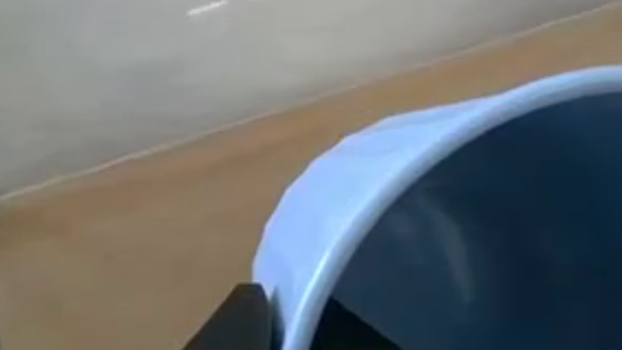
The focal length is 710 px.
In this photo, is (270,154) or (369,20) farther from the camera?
(369,20)

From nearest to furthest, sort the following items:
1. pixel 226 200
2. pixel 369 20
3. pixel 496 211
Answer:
pixel 496 211 → pixel 226 200 → pixel 369 20

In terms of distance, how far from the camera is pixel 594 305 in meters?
0.144

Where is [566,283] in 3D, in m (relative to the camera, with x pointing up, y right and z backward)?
(-0.022, 0.050, -0.148)

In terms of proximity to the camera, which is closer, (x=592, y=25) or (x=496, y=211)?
(x=496, y=211)

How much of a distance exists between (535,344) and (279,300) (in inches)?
3.09

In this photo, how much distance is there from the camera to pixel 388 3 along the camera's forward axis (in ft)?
0.986

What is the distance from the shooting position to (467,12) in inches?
12.31

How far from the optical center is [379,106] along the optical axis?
0.249m

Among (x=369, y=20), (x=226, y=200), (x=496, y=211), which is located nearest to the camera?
(x=496, y=211)

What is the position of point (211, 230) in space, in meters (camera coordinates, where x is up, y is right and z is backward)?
(-0.018, -0.033, -0.230)

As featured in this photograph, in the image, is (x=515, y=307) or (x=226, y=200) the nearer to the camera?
(x=515, y=307)

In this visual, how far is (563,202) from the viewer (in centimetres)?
14.1

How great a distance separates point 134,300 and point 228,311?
0.452 feet

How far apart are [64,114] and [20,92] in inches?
0.70

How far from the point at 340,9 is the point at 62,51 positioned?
0.368ft

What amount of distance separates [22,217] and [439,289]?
0.128 meters

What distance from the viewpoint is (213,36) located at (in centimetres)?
27.5

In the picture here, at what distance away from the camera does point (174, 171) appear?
22.5cm

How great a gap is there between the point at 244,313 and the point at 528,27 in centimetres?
26.4

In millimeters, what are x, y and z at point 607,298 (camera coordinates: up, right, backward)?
(-23, 55, -142)

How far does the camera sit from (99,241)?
0.217m

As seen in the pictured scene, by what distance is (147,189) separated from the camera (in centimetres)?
22.2
